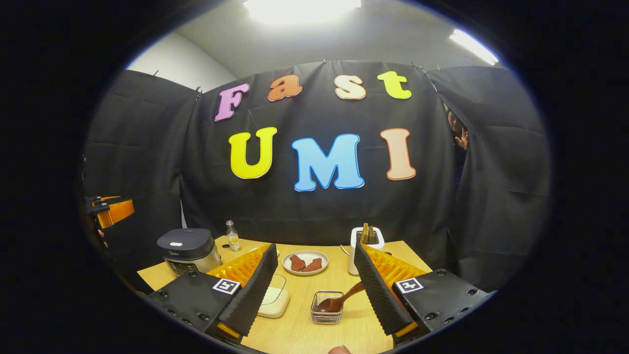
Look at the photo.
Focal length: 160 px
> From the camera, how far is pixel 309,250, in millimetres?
750 millimetres
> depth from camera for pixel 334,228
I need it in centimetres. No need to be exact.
84 centimetres
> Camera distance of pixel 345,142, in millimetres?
820 millimetres
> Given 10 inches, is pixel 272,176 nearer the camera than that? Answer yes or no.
No
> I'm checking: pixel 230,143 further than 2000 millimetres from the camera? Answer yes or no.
No
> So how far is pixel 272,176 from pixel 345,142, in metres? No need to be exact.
0.46 metres
